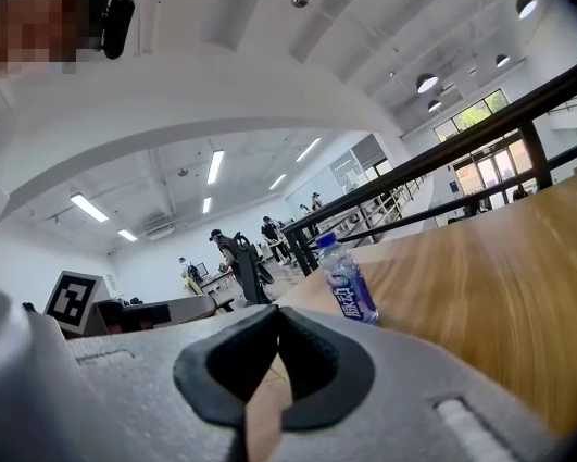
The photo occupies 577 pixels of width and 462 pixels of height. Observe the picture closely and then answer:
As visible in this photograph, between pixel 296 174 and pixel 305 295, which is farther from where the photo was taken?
pixel 296 174

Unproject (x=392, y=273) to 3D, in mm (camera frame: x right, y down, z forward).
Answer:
(305, 124, 436)

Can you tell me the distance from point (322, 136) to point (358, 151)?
1266 mm

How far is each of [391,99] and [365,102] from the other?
5.324ft

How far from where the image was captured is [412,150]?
184.72 inches

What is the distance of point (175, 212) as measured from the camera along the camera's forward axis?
480.6 centimetres

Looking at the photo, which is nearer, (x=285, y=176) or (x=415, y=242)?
(x=415, y=242)

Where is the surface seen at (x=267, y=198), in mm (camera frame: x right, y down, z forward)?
(-775, -1240, 6095)

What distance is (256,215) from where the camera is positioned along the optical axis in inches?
230.02

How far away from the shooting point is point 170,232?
470.1cm

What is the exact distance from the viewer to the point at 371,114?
3.54m

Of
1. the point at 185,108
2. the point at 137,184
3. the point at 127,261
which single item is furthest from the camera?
the point at 127,261

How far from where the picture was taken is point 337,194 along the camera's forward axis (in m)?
5.23

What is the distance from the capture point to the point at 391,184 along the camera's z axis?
0.69m

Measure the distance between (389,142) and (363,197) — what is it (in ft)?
16.32

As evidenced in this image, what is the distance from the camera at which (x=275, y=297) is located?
290.6 cm

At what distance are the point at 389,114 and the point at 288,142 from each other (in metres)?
3.93

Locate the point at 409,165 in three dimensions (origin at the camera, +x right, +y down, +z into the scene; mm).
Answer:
(520, -271, 594)

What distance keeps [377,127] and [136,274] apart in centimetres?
822.4

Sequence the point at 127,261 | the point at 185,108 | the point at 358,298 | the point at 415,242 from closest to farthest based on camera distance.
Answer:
the point at 358,298 < the point at 415,242 < the point at 185,108 < the point at 127,261

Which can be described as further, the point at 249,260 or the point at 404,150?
the point at 404,150

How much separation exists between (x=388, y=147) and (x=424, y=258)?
5065mm

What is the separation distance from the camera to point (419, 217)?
65.5 cm
